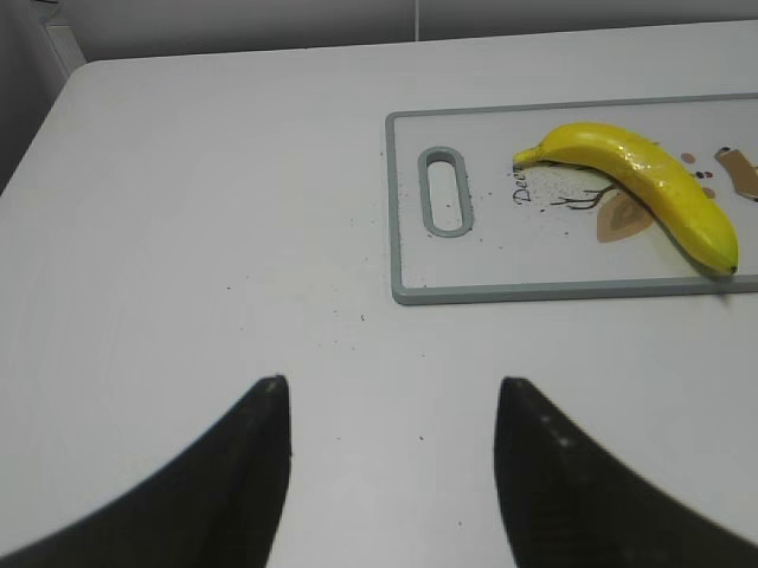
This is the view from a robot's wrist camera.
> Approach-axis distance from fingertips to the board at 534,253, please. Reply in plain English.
Counting only the direction the gripper points, the board at 534,253 is ahead of the jaw tips by 309mm.
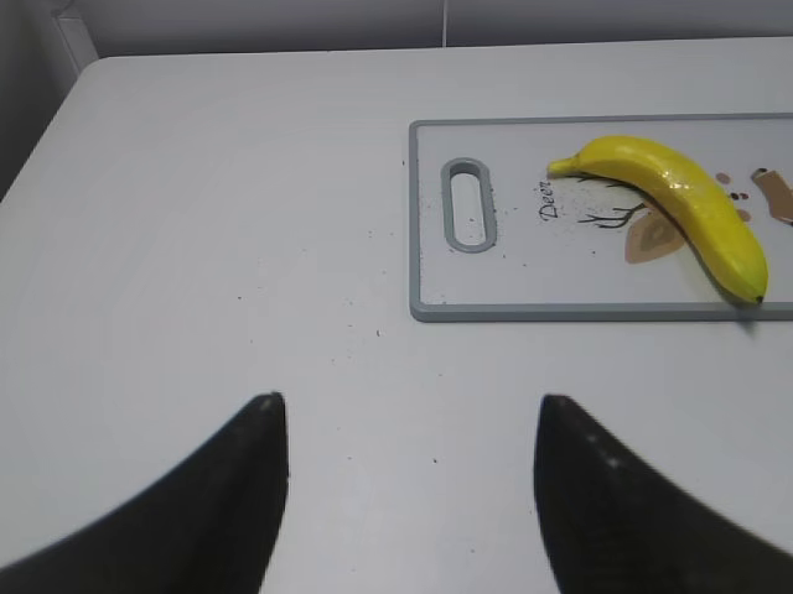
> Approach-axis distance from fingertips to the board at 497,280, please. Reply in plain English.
Counting only the direction the gripper points, the board at 497,280 is ahead of the jaw tips by 305mm.
